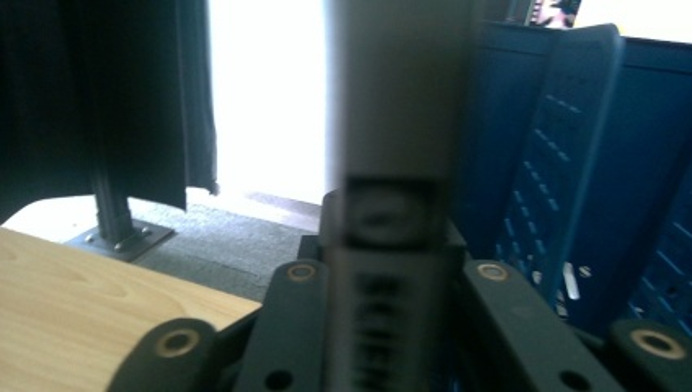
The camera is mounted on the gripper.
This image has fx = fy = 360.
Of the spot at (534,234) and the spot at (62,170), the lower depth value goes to the spot at (534,234).
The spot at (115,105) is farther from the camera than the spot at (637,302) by 103 cm.
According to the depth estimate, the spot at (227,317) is 34 cm from the camera.
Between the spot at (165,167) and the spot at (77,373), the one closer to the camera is the spot at (77,373).
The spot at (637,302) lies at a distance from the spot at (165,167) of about 143 cm.
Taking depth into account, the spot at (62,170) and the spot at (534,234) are 156 cm apart.
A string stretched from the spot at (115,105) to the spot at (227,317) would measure 122 cm.
